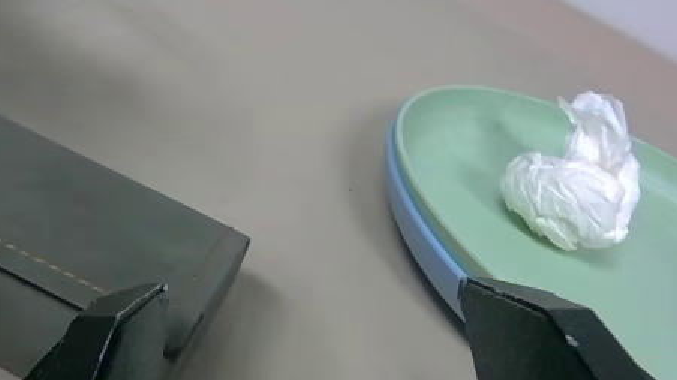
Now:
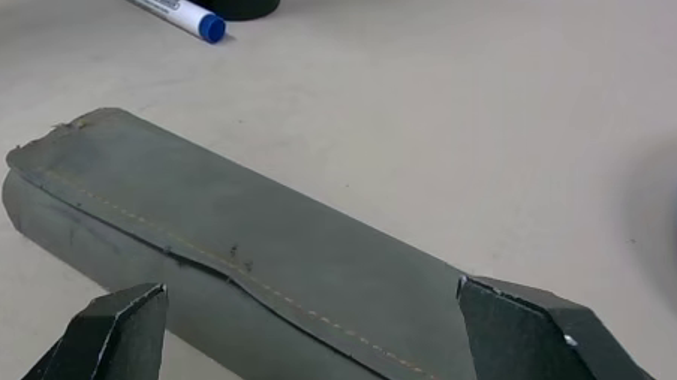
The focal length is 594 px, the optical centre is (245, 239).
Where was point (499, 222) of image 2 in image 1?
[231, 168]
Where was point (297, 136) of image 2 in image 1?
[26, 69]
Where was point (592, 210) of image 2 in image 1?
[316, 162]
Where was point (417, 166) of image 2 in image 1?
[154, 110]
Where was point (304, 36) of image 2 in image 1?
out of view
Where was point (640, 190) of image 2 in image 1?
[358, 148]
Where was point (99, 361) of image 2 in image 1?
on the gripper
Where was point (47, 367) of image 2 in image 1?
on the gripper
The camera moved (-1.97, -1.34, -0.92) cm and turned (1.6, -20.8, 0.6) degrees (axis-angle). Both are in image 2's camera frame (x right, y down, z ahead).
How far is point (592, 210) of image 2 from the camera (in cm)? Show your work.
Match in image 1: (316, 162)
Lens distortion: small
Corrected for the turn = (316, 162) rotated by (-1.6, 20.8, -0.6) degrees = (554, 169)
Parallax in y = 169 - 210 = -41 px
Pixels from centre = 169 - 239 = -70 px
Depth = (focal length * move down - pixels from centre * move ahead) / parallax = (594 * (-1.34) - (-70) * (-0.92)) / (-41) = (-795.96 - 64.4) / (-41) = -860.36 / (-41) = 21.0 cm
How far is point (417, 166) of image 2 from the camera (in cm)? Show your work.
Match in image 1: (154, 110)
Lens distortion: small
Corrected for the turn = (154, 110) rotated by (-1.6, 20.8, -0.6) degrees = (371, 126)
Parallax in x = 371 - 417 = -46 px
Pixels from centre = 371 - 245 = 126 px
Depth = (focal length * move right - pixels from centre * move ahead) / parallax = (594 * (-1.97) - 126 * (-0.92)) / (-46) = (-1170.18 - (-115.92)) / (-46) = -1054.26 / (-46) = 22.9 cm
